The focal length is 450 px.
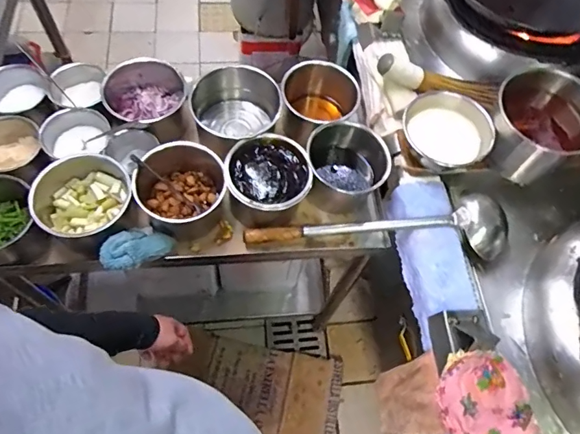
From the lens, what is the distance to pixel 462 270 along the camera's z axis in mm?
801

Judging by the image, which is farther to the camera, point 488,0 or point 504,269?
point 488,0

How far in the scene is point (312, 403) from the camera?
141.2 centimetres

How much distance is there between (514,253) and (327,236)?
39.7cm

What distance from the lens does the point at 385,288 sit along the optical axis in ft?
5.116

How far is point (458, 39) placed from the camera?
119.3 cm

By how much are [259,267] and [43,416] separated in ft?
3.460

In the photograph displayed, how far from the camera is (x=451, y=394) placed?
68.6cm

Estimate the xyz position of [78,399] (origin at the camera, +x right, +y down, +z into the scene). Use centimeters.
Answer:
(-12.4, 10.7, 26.2)

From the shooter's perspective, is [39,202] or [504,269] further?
[504,269]

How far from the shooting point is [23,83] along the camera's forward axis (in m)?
0.890

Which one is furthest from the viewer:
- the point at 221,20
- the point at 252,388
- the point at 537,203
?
the point at 221,20

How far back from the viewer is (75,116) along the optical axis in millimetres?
862

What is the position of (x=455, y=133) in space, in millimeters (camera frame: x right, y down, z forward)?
(324, -163, 875)

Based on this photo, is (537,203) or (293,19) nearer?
(537,203)

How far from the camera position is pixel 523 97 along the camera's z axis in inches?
34.48

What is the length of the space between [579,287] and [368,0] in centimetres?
78.2

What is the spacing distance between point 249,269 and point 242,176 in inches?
21.48

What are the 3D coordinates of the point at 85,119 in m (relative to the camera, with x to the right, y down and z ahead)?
(-0.397, -0.189, 0.868)

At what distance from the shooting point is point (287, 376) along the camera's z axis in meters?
1.452

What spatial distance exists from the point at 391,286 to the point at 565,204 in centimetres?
68.1

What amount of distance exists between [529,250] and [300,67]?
1.957ft

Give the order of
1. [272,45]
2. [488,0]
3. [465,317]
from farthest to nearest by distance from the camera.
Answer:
[272,45] → [488,0] → [465,317]
